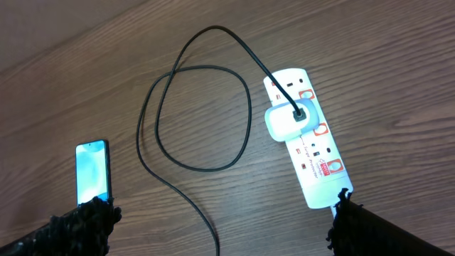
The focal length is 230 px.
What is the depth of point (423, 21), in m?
0.333
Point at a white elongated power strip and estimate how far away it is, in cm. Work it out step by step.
Pixel: (316, 159)
Edges: (287, 145), (329, 129)
Span in the image = sqrt((329 - 287)**2 + (145 - 129)**2) = 45 px
True span ~ 6.4 cm
Distance = focal length * true span / span in the image = 230 * 6.4 / 45 = 32.7 cm
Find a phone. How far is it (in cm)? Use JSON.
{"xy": [92, 151], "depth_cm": 45.0}
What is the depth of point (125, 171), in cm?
43.3
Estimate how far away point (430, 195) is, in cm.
30.1
